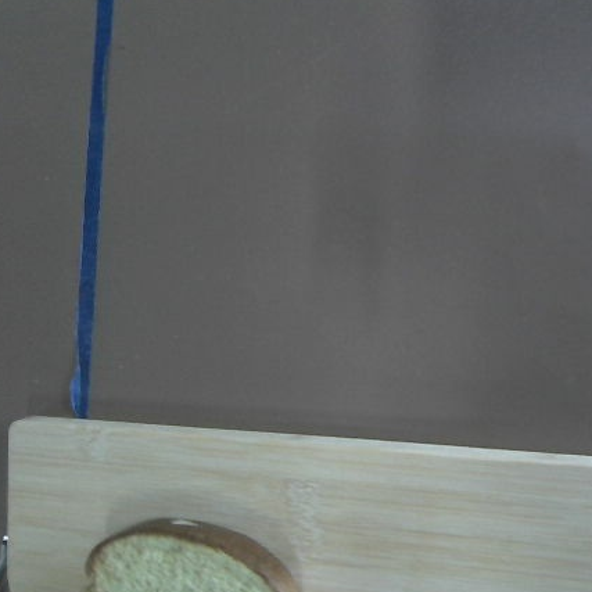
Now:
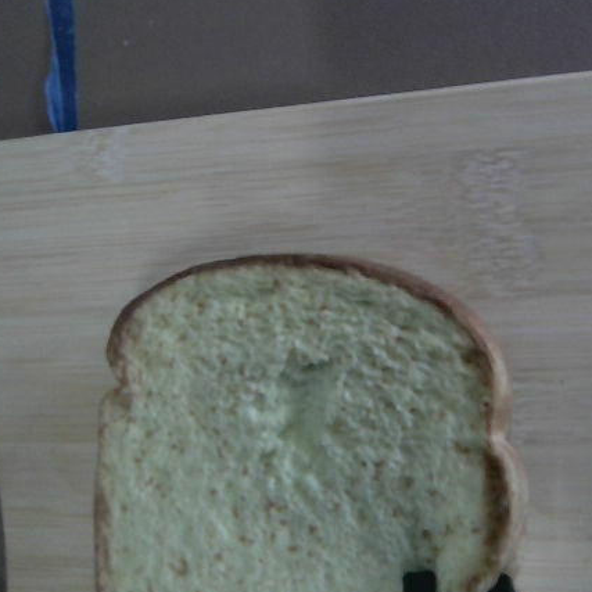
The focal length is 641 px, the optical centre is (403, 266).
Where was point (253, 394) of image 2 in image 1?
out of view
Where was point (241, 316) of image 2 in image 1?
[160, 562]
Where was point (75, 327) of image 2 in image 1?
[69, 539]
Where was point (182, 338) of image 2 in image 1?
[127, 567]
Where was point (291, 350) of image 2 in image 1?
[185, 585]
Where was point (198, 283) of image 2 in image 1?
[139, 540]
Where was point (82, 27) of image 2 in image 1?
[92, 351]
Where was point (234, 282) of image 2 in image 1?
[158, 543]
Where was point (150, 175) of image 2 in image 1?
[120, 459]
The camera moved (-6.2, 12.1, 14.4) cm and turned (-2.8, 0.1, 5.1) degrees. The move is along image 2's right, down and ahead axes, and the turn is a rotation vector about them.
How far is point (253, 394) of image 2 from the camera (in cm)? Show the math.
Same point in image 1: out of view, so can't triangulate
Depth ~ 16.2 cm
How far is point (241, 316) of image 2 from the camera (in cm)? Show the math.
Same point in image 1: (160, 562)
Lens distortion: small
Corrected for the turn = (160, 562) rotated by (2.8, -0.1, -5.1) degrees = (189, 545)
Shift in y = 545 - 316 = 229 px
Pixels from centre = 545 - 266 = 279 px
Depth = (focal length * move down - pixels from centre * move ahead) / shift = (641 * 12.1 - 279 * 14.4) / 229 = (7756.1 - 4017.6) / 229 = 3738.5 / 229 = 16.3 cm
